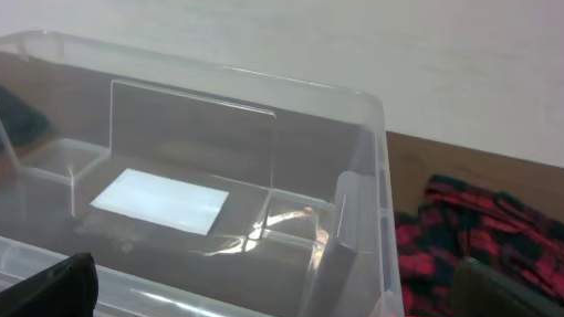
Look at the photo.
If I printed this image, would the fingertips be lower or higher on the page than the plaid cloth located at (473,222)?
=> In the image, the fingertips appear lower than the plaid cloth located at (473,222).
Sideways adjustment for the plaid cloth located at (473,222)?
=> 19 centimeters to the right, roughly.
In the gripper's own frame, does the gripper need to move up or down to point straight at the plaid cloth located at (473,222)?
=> Move down.
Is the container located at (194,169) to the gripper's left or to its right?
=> That's left.
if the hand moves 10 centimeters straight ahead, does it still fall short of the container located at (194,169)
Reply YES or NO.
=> YES
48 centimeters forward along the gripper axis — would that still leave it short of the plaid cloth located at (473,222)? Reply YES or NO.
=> NO
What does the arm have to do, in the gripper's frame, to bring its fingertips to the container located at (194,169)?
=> The gripper should go 9 centimeters to the left, 12 centimeters down and 29 centimeters forward.
